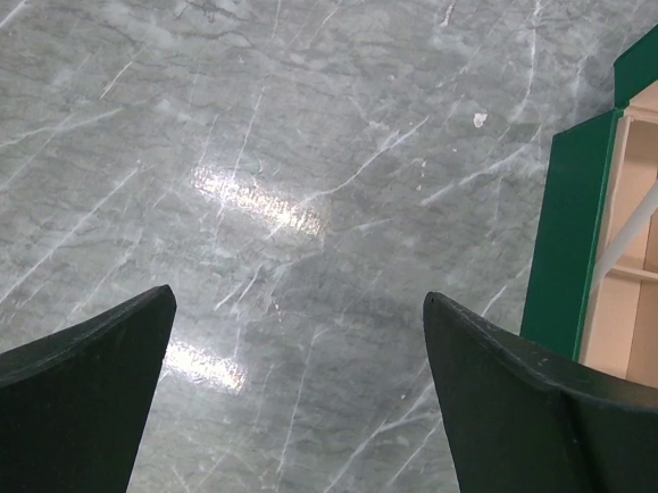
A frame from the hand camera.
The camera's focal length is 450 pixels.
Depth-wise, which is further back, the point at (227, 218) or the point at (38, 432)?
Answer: That's the point at (227, 218).
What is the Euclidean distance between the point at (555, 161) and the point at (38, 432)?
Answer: Straight line: 307 millimetres.
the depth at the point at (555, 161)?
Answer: That's 293 millimetres.
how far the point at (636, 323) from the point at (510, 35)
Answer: That's roughly 209 millimetres.
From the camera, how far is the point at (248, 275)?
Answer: It's about 285 millimetres away.
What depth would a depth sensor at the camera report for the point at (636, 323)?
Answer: About 298 millimetres from the camera.
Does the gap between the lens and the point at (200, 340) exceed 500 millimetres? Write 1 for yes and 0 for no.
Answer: 0
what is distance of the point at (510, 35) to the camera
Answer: About 299 millimetres.
